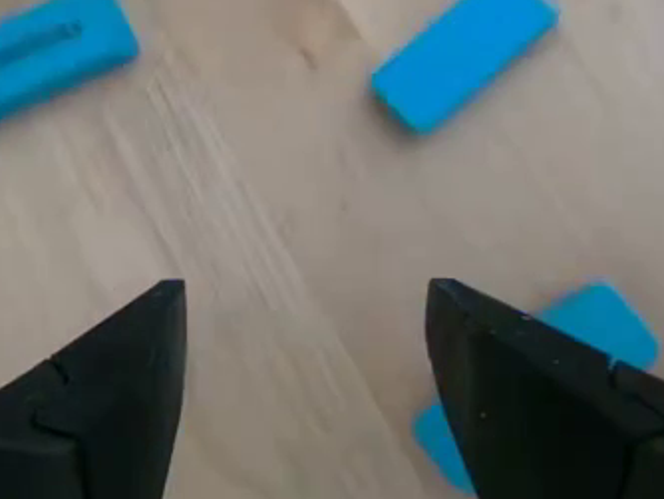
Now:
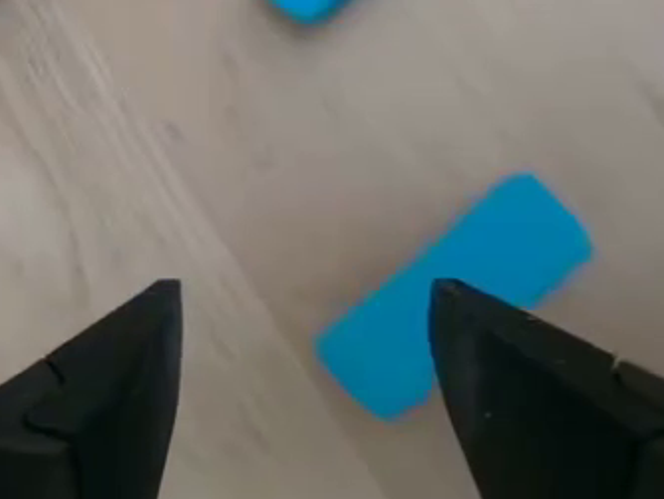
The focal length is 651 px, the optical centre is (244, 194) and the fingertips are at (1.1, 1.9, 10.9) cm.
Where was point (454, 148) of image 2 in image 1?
[536, 255]
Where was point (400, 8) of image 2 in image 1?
[492, 130]
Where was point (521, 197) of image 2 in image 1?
[599, 303]
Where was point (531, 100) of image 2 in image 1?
[601, 221]
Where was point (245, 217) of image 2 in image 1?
[350, 297]
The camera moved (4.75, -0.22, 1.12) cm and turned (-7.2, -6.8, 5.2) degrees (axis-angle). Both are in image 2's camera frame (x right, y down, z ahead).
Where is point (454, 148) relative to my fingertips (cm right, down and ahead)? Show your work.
In image 1: (536, 255)
Lens distortion: small
Corrected for the turn = (536, 255) rotated by (7.2, 6.8, -5.2) degrees = (635, 142)
Shift in x = 635 - 454 = 181 px
Pixels from centre = 635 - 244 = 391 px
Depth = (focal length * move right - pixels from centre * move ahead) / shift = (651 * 4.75 - 391 * 1.12) / 181 = (3092.25 - 437.92) / 181 = 2654.33 / 181 = 14.7 cm
Right of the camera = (x - centre x) * depth / focal length = (454 - 244) * 14.7 / 651 = 4.7 cm
Down from the camera = (y - centre y) * depth / focal length = (148 - 194) * 14.7 / 651 = -1.0 cm
From the fingertips = (right, down, depth) - fingertips = (4.7, -1.0, 14.7) - (1.1, 1.9, 10.9) = (3.6, -2.9, 3.8) cm
Between the fingers? no
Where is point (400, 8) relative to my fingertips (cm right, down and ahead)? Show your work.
In image 1: (492, 130)
Lens distortion: small
Corrected for the turn = (492, 130) rotated by (7.2, 6.8, -5.2) degrees = (581, 12)
Shift in x = 581 - 400 = 181 px
Pixels from centre = 581 - 244 = 337 px
Depth = (focal length * move right - pixels from centre * move ahead) / shift = (651 * 4.75 - 337 * 1.12) / 181 = (3092.25 - 377.44) / 181 = 2714.81 / 181 = 15.0 cm
Right of the camera = (x - centre x) * depth / focal length = (400 - 244) * 15.0 / 651 = 3.6 cm
Down from the camera = (y - centre y) * depth / focal length = (8 - 194) * 15.0 / 651 = -4.3 cm
From the fingertips = (right, down, depth) - fingertips = (3.6, -4.3, 15.0) - (1.1, 1.9, 10.9) = (2.5, -6.2, 4.1) cm
Between the fingers? no
